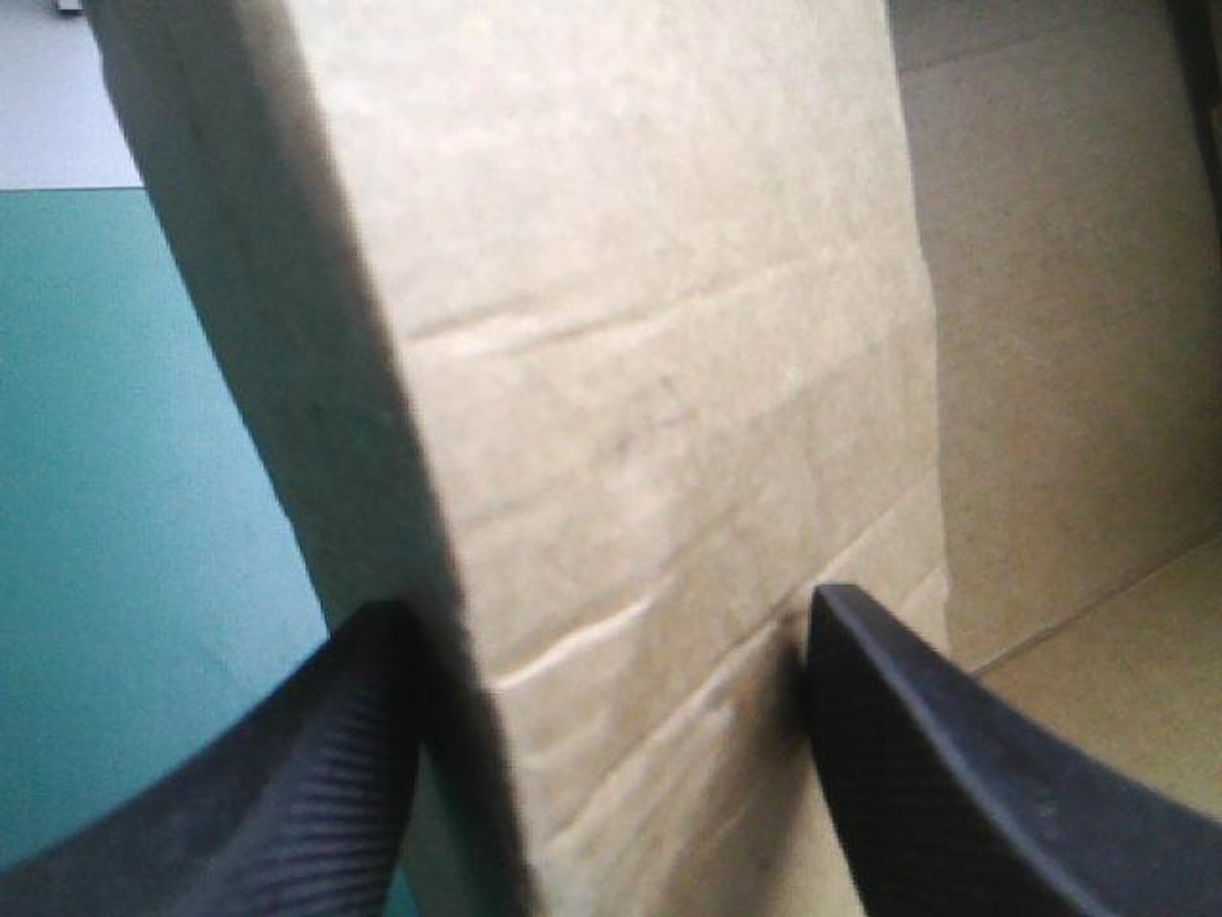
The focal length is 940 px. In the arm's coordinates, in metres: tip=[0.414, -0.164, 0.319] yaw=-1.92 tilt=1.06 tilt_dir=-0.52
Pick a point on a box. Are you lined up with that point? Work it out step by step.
Box: at (669, 381)
Where the gripper would land if lowered straight down: (615, 659)
Offset right in the image ≈ -0.001 m
Offset up in the image ≈ 0.021 m
Image right, in the arm's axes = (cos(yaw), sin(yaw)) = (cos(-1.92), sin(-1.92)) = (-0.342, -0.940)
Image up, in the arm's axes = (-sin(yaw), cos(yaw)) = (0.940, -0.342)
Move = offset right × image right + offset up × image up = -0.001 × (-0.342, -0.940) + 0.021 × (0.940, -0.342) = (0.020, -0.006) m
Target = tip + move = (0.414, -0.164) + (0.020, -0.006) = (0.434, -0.170) m
Length of the move = √(0.020² + (-0.006)²) = 0.021 m
Lined up (within 0.02 m)? 0.021 ≥ 0.02, so no
